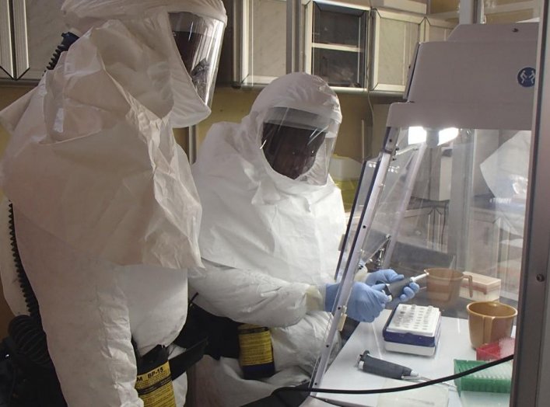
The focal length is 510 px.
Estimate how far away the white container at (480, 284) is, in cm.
134.4
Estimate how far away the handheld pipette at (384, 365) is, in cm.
113.5
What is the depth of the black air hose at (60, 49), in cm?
105.4
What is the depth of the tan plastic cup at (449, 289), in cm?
142.1
